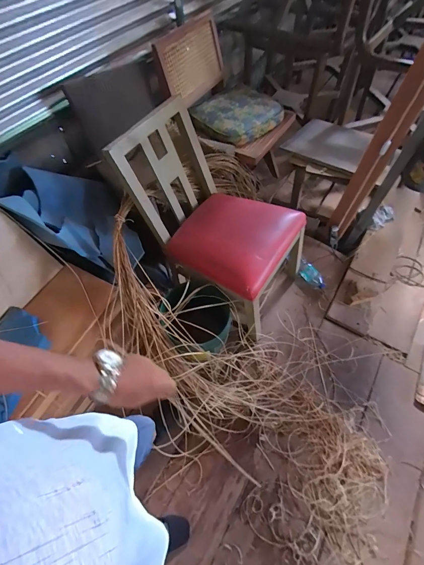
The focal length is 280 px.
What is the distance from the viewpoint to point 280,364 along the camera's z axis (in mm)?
1287

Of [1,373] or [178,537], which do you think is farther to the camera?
[178,537]

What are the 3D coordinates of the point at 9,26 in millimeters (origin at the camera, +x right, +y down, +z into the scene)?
(-699, -881, 980)

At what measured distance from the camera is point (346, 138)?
64.71 inches

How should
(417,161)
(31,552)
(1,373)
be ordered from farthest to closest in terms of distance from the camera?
1. (417,161)
2. (1,373)
3. (31,552)

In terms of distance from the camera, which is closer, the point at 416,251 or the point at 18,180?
the point at 18,180

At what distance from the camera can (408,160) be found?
122.8 cm

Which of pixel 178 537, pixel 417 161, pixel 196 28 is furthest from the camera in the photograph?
pixel 196 28

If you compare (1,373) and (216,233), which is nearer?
(1,373)

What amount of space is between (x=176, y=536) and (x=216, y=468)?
24.6 centimetres

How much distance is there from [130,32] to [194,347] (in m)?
1.56

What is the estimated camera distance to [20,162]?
1.25 metres

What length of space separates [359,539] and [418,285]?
116.5 cm

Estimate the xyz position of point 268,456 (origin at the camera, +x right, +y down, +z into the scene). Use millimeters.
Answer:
(226, 693, 1133)

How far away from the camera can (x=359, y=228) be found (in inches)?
61.68

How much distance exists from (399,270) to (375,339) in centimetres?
45.1

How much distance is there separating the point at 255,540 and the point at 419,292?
4.426 ft

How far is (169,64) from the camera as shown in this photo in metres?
1.30

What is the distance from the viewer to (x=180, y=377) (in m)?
1.05

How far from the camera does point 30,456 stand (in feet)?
1.02

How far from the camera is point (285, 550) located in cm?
98.4

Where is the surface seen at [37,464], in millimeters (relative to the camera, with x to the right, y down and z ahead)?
(-188, 196, 307)

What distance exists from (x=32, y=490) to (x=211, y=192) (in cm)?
129.8
